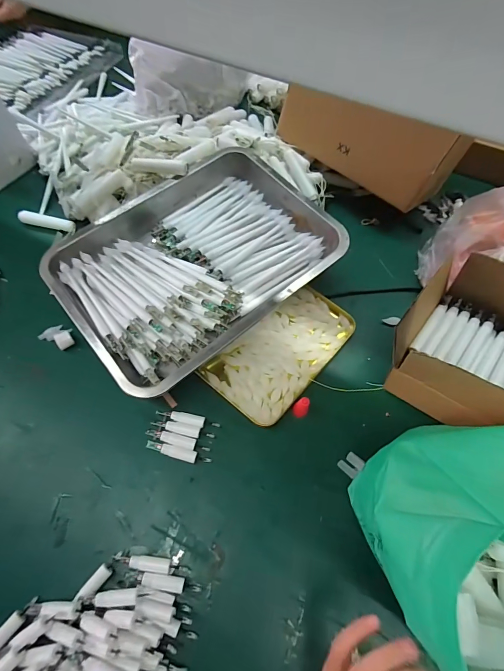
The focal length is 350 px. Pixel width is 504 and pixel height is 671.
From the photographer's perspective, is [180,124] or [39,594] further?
[180,124]

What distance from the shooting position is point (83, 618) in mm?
328

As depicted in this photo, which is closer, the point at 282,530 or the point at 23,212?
the point at 282,530

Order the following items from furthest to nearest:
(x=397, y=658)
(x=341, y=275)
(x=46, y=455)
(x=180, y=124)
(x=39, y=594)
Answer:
(x=180, y=124) > (x=341, y=275) > (x=46, y=455) > (x=39, y=594) > (x=397, y=658)

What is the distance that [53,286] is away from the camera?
461 millimetres

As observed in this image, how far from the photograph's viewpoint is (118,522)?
384mm

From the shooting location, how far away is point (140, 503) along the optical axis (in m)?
0.39

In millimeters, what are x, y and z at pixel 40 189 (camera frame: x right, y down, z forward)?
(-374, -257, 625)

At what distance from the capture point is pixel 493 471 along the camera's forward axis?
0.903 feet

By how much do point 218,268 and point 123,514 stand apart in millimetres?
320

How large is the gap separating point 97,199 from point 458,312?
0.53 metres

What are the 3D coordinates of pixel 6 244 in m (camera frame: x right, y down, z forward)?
(-0.396, -0.148, 0.573)

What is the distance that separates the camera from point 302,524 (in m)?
0.39

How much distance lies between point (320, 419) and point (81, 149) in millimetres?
636

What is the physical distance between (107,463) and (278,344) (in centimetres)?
25.4

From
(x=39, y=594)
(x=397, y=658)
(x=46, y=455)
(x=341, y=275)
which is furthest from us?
(x=341, y=275)

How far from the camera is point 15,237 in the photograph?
579mm

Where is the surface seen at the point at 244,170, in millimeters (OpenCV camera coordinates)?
(-12, -263, 566)

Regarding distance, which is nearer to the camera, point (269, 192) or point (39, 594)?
point (39, 594)

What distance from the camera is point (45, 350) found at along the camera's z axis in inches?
18.84

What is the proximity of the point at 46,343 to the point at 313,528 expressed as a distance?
0.41 meters

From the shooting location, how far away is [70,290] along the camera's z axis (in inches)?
18.29

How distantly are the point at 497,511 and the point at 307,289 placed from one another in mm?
342
